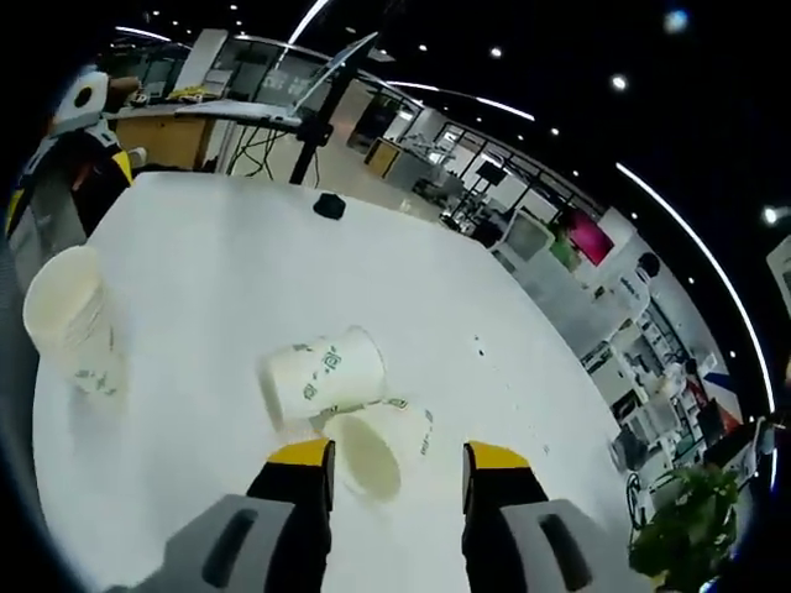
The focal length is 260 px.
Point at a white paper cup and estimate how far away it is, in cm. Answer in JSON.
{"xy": [328, 373], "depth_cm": 17.6}
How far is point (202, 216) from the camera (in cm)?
29.2
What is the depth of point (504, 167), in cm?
464.7
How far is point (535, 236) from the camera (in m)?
1.555
